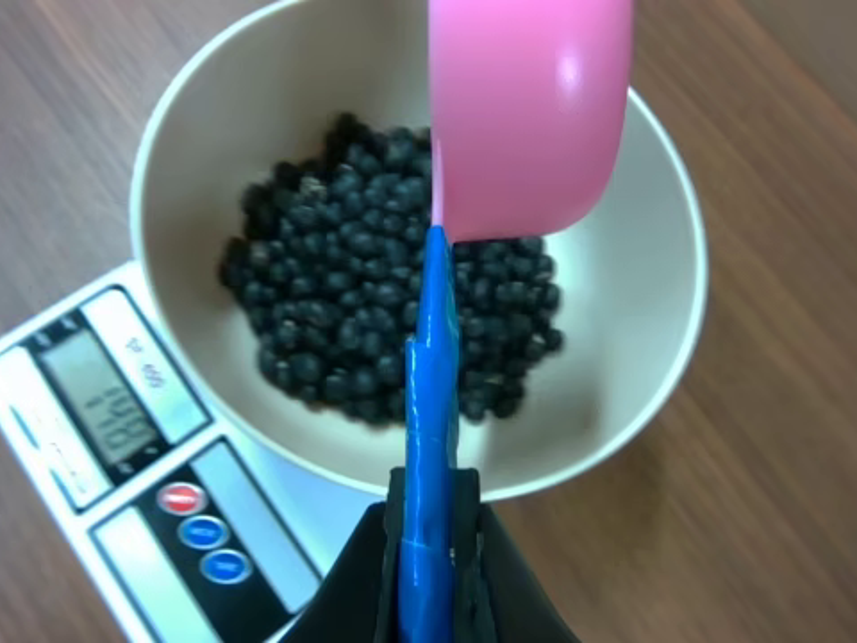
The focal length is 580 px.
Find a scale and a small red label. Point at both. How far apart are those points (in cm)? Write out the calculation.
Scale: at (204, 527), depth ≈ 20.3 cm
Small red label: at (181, 497), depth ≈ 20.5 cm
Offset across the image ≈ 1.4 cm
Depth offset = 20.5 - 20.3 = 0.2 cm
Straight-line distance = √(offset across the image² + depth offset²) = √(1.4² + 0.2²) = 1.4 cm
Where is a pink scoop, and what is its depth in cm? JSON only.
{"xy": [531, 56], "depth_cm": 10.6}
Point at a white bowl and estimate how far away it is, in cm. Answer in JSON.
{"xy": [316, 59], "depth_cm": 20.1}
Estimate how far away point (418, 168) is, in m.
0.222
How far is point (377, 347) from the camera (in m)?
0.196
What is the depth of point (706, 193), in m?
0.323
